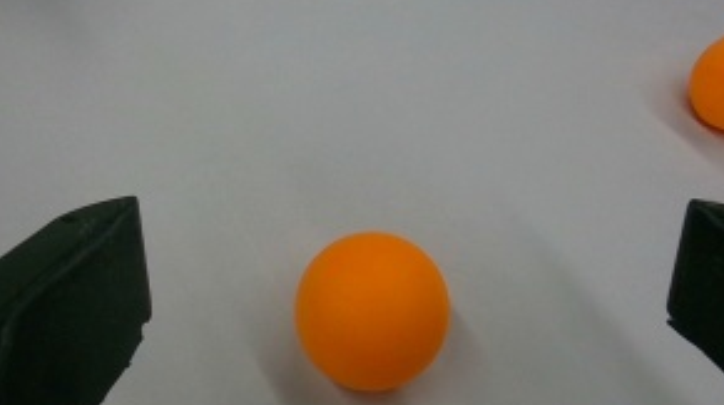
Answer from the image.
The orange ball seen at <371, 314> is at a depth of 12 centimeters.
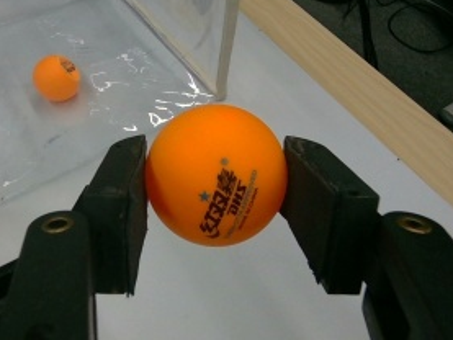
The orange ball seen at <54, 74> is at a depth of 30 centimeters.
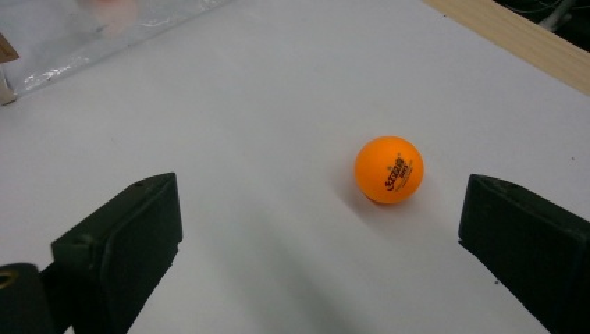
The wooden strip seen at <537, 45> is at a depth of 30 centimeters.
